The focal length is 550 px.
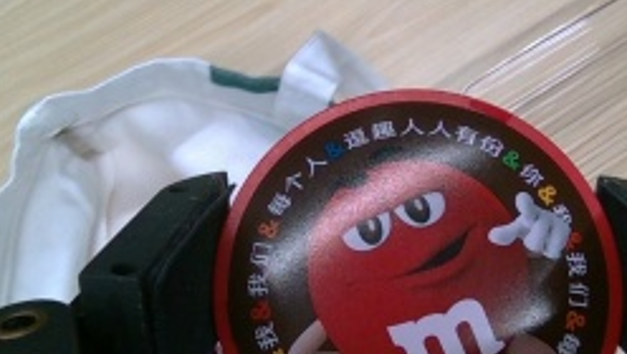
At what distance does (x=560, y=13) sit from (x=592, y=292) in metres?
0.309

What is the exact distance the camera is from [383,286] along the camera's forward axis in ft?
0.242

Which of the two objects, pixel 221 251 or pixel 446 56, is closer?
pixel 221 251

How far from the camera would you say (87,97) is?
0.250m

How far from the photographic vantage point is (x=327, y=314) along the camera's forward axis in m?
0.074

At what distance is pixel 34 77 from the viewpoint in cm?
36.8

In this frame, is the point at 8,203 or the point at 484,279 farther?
the point at 8,203

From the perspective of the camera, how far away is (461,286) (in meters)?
0.073

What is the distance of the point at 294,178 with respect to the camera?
80mm

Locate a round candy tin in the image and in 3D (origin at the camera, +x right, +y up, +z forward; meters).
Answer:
(415,289), at (0.014, -0.015, 0.073)

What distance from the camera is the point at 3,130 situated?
361 mm

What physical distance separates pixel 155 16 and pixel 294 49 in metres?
0.093

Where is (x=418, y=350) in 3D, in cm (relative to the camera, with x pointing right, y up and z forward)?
(1.4, -2.3, 7.2)

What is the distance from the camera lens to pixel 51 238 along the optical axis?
0.896 ft

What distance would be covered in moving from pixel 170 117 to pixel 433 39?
0.539 feet

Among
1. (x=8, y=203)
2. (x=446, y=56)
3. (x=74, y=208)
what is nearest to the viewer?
(x=8, y=203)

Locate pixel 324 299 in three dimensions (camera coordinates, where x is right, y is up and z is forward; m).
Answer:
(0.002, -0.017, 0.075)

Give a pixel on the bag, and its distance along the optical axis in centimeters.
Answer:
(94,175), 30.3 centimeters

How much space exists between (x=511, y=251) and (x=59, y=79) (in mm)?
352
